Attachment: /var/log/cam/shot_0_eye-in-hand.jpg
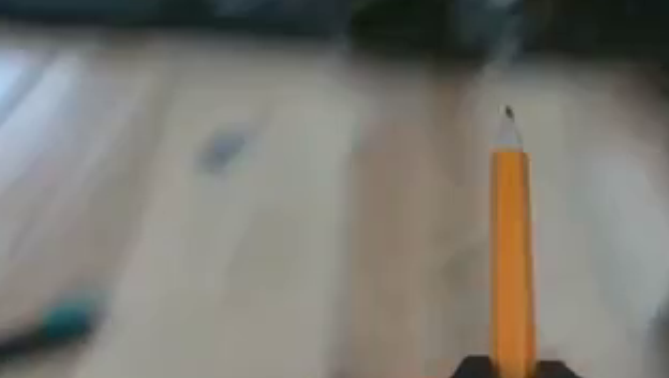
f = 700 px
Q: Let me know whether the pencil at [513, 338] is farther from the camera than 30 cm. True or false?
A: false
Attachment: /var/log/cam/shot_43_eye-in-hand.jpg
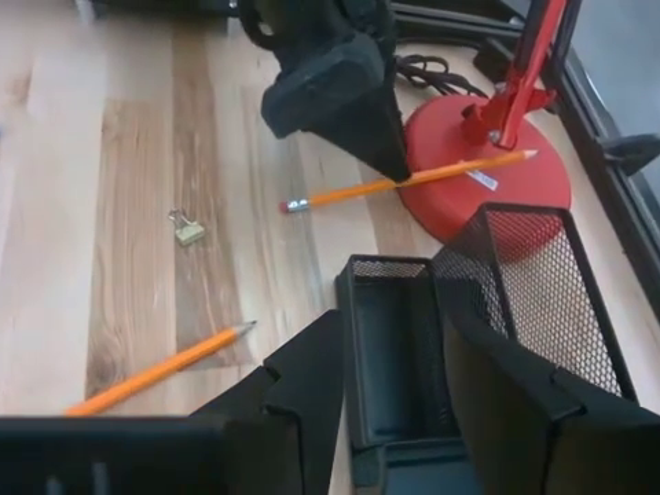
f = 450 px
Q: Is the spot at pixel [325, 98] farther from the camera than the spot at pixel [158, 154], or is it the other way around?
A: It's the spot at pixel [158, 154].
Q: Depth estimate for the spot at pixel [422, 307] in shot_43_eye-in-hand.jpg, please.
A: Its depth is about 29.1 cm.
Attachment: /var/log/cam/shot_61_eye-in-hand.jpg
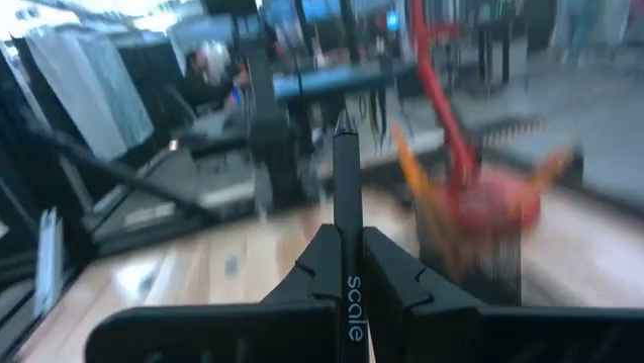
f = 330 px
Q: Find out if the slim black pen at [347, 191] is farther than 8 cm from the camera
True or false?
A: true
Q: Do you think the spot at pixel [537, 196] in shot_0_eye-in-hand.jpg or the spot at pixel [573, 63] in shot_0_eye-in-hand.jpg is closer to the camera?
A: The spot at pixel [537, 196] in shot_0_eye-in-hand.jpg is closer to the camera.
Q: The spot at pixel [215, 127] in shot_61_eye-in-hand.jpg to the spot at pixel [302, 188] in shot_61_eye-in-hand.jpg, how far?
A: Best guess: 61.6 cm.
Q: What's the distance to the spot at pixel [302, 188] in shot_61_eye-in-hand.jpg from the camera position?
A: It's roughly 58.4 cm from the lens.
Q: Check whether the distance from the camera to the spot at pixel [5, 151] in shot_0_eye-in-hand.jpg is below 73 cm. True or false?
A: true
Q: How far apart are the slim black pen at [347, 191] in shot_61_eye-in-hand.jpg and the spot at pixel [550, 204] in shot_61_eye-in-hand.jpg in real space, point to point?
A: Roughly 43.4 cm.
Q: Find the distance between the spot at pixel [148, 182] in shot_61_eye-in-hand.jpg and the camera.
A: That's 53.7 cm.
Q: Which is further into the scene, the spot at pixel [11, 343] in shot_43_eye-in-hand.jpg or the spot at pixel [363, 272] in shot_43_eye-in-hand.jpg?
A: The spot at pixel [363, 272] in shot_43_eye-in-hand.jpg is deeper.
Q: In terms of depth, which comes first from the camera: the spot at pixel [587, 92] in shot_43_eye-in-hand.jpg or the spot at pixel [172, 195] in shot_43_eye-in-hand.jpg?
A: The spot at pixel [172, 195] in shot_43_eye-in-hand.jpg, by the look of it.
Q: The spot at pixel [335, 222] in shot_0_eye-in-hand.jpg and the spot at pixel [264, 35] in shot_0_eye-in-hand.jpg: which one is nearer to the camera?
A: The spot at pixel [335, 222] in shot_0_eye-in-hand.jpg is in front.
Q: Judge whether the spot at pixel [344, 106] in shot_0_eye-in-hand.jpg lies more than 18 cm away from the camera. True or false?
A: true
